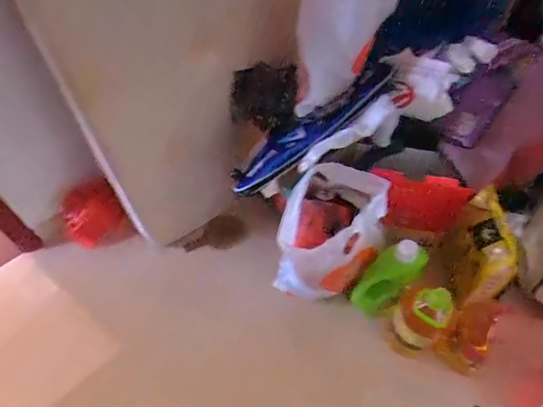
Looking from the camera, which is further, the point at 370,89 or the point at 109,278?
the point at 109,278

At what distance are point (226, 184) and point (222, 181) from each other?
1.9 centimetres

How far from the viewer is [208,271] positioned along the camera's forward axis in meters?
1.652

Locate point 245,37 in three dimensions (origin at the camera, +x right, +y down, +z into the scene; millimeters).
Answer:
(-70, -436, 1085)

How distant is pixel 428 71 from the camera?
1331mm

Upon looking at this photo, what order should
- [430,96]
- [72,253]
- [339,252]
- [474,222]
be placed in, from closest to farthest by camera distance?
[339,252] → [474,222] → [430,96] → [72,253]

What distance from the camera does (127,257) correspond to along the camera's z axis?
1646 millimetres

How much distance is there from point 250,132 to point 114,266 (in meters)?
0.828

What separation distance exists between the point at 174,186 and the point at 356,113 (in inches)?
26.99

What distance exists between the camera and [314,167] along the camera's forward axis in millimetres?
1260

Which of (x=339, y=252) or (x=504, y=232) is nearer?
(x=339, y=252)

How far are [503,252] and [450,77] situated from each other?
58.9 centimetres

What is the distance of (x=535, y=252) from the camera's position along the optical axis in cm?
134.2

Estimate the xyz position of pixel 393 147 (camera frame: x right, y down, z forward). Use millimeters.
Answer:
(406, -187, 1377)

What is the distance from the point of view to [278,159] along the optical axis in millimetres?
1308

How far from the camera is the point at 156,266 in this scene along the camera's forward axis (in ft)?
5.504

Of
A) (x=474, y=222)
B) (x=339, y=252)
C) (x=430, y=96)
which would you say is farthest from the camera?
(x=430, y=96)

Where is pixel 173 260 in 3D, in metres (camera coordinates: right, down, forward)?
(-0.394, 0.228, 1.661)

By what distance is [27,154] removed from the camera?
4.184 ft

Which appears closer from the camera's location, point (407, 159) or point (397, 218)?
point (397, 218)

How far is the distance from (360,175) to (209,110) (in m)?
0.515

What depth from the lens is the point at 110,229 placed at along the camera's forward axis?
154.9 cm

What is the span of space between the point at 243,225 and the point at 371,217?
52.3 centimetres
